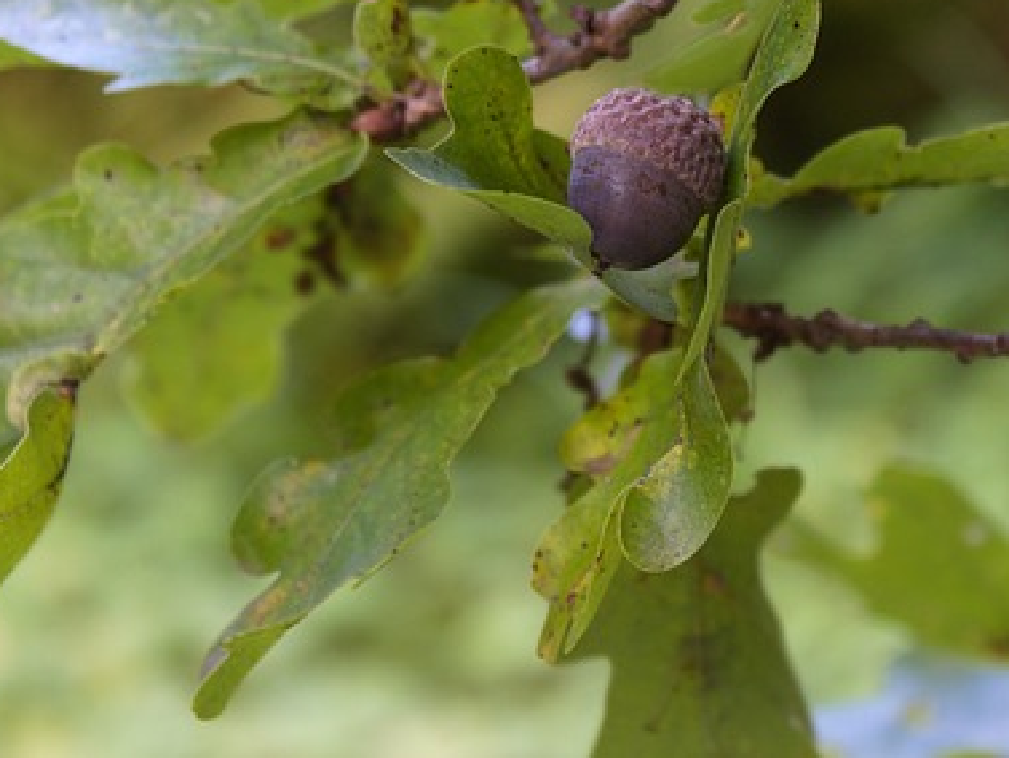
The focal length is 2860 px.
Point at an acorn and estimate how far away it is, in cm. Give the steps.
Position in the image: (643, 175)
Edge pixels: (622, 266), (662, 97)
Apparent size = sqrt((662 - 622)**2 + (266 - 97)**2) = 174 px
Actual size ~ 2.2 cm
Depth = focal length * actual size / apparent size = 2860 * 2.2 / 174 = 36.2 cm
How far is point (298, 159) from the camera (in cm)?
39.9
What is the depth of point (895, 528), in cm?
49.8
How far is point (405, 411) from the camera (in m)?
0.384
